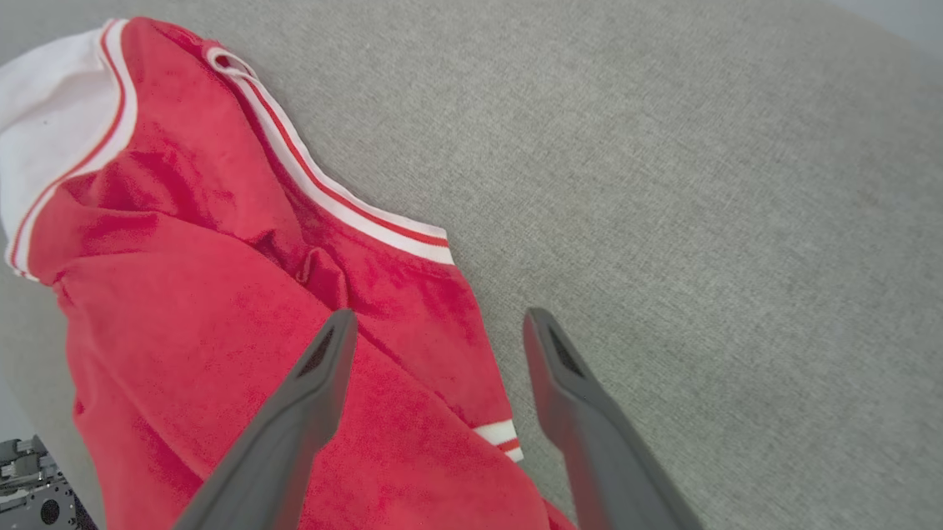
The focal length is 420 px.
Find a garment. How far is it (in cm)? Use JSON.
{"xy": [194, 240], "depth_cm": 16.8}
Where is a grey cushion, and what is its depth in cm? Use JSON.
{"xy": [673, 144], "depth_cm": 19.5}
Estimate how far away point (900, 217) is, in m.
0.175
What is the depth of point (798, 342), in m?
0.164
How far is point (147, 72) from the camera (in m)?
0.207
